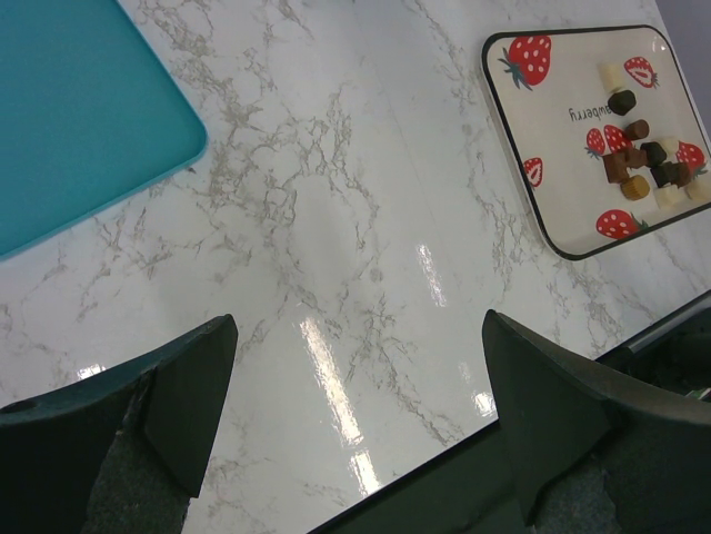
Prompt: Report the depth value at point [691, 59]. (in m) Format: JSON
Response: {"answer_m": 0.659}

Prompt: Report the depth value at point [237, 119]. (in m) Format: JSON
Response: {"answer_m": 0.364}

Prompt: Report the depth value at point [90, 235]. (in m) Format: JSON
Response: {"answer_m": 0.308}

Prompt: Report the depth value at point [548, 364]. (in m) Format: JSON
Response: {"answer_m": 0.097}

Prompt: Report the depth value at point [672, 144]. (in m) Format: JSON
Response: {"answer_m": 0.574}

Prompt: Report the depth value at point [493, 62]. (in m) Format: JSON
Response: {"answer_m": 0.484}

